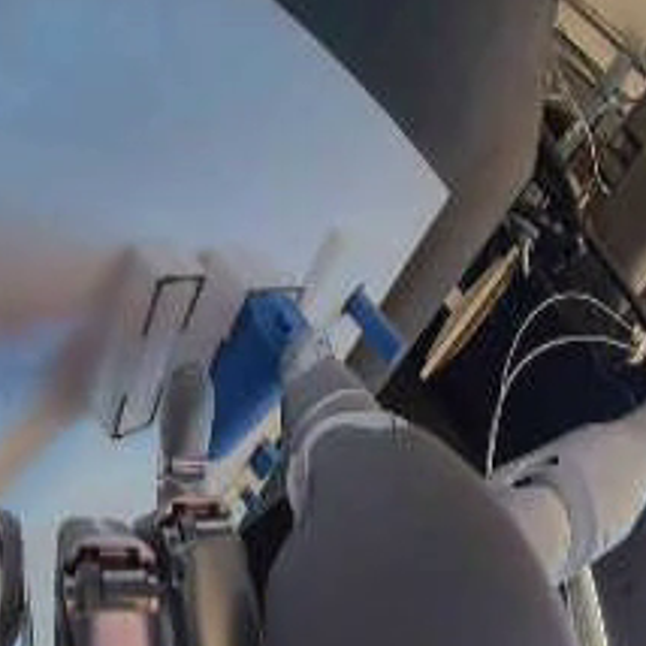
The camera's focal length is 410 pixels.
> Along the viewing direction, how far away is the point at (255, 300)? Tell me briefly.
The z-distance from the camera to the point at (255, 300) is 14 centimetres.
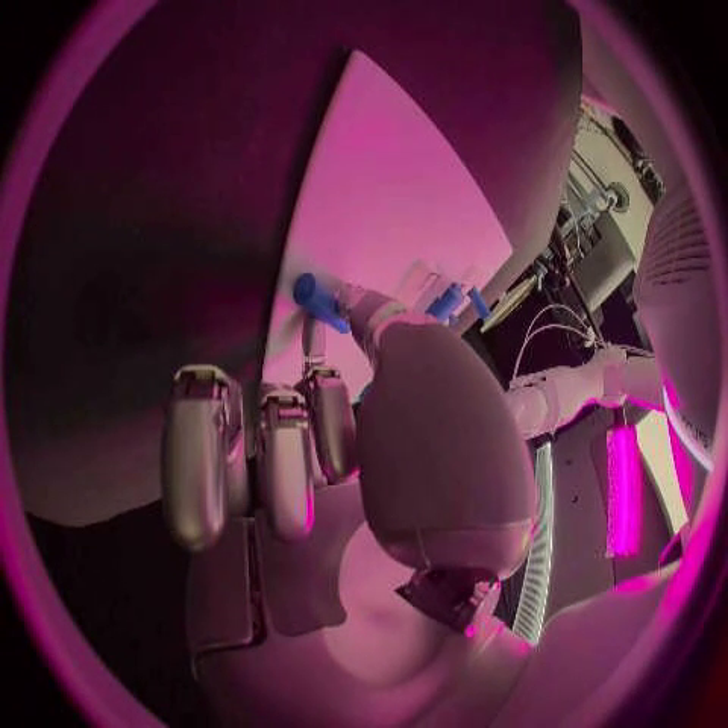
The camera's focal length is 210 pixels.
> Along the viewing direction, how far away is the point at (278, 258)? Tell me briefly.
The z-distance from the camera to the point at (278, 258) is 9 centimetres.
